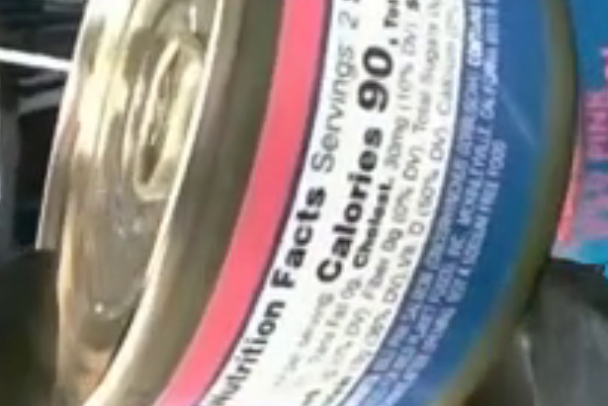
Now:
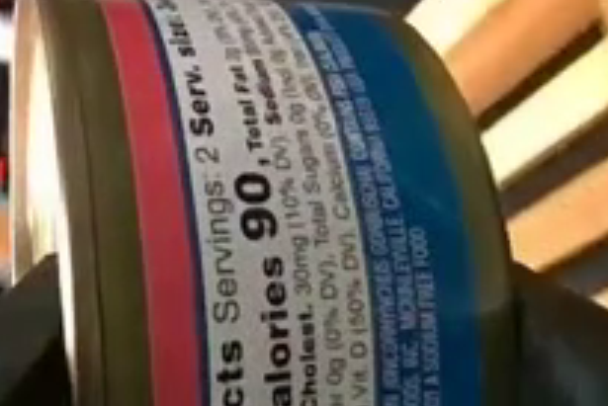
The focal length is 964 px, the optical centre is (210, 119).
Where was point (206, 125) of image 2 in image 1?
moved
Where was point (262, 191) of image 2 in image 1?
moved
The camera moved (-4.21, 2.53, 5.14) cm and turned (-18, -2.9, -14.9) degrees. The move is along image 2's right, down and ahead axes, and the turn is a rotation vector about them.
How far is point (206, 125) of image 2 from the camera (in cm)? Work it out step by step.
Same point in image 1: it moved, so can't triangulate
Depth: about 9.0 cm
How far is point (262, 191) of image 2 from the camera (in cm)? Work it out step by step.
Same point in image 1: it moved, so can't triangulate
Depth: about 8.8 cm
